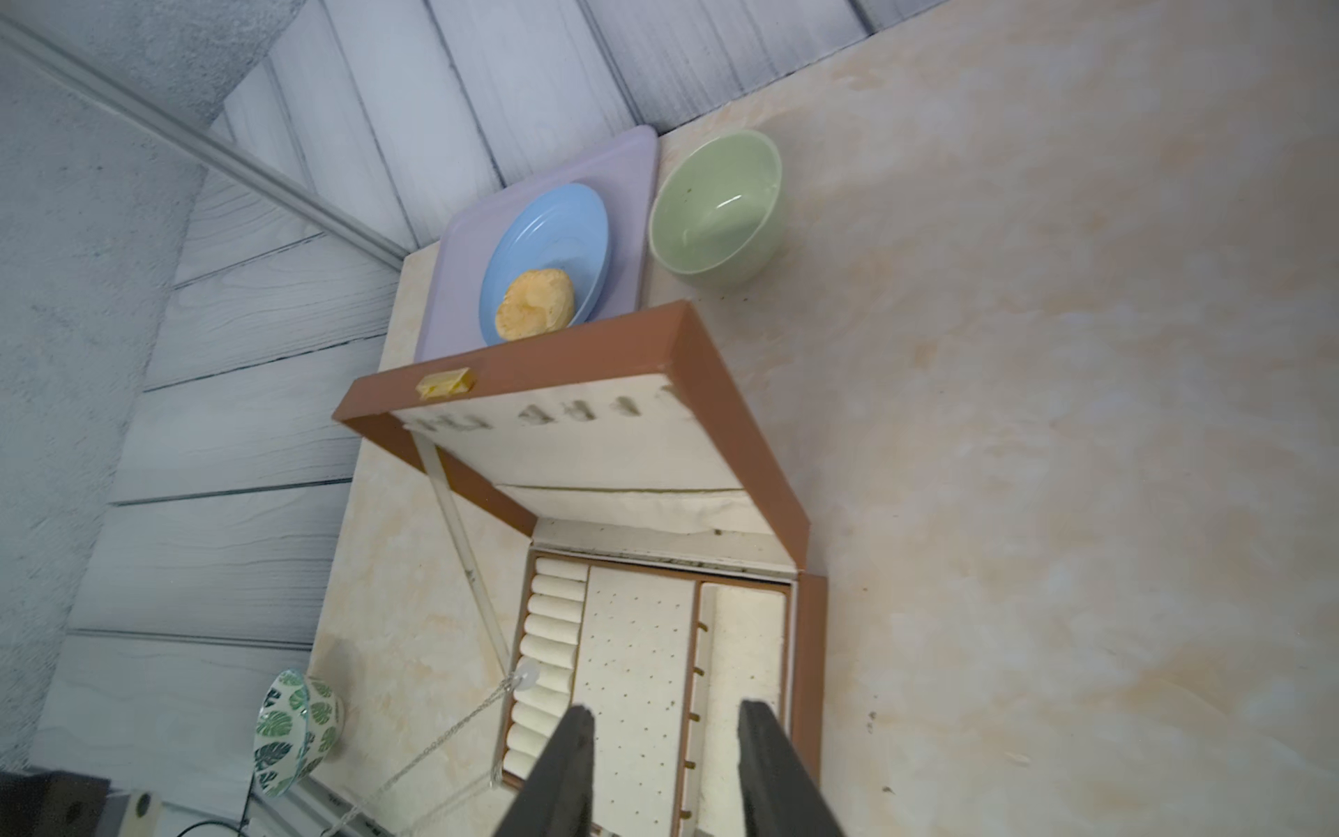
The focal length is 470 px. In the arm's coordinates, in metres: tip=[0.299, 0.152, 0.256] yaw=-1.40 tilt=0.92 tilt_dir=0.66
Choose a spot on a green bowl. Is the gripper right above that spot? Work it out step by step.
Green bowl: pixel (718, 219)
Where the gripper would land: (871, 639)
Error right in the picture ~ -0.081 m
Error up in the picture ~ 0.316 m
Picture right, in the arm's axes = (cos(yaw), sin(yaw)) = (cos(-1.40), sin(-1.40)) = (0.170, -0.985)
Picture up, in the arm's axes = (-sin(yaw), cos(yaw)) = (0.985, 0.170)
Move = error right * picture right + error up * picture up = -0.081 * (0.170, -0.985) + 0.316 * (0.985, 0.170) = (0.297, 0.134) m
Goal = tip + move = (0.299, 0.152) + (0.297, 0.134) = (0.596, 0.286) m
Distance to move = sqrt(0.297**2 + 0.134**2) = 0.326 m
Lined up (within 0.02 m)? 0.326 >= 0.02, so no
